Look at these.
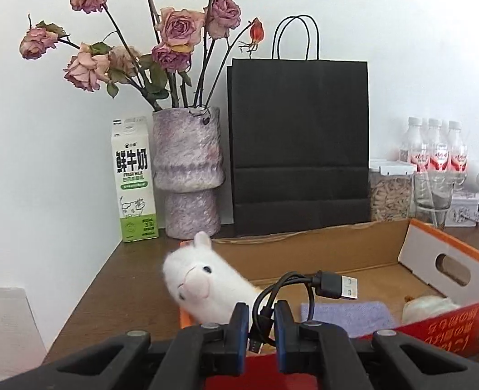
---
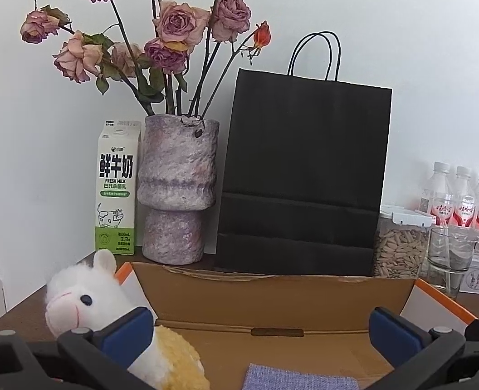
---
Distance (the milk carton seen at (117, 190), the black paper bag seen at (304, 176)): 310 mm
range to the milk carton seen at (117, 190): 556 mm
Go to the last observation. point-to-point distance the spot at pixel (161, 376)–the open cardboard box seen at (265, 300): 197 mm
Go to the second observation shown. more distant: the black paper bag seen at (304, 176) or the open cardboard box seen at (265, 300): the black paper bag
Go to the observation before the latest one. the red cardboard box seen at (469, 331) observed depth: 231 mm
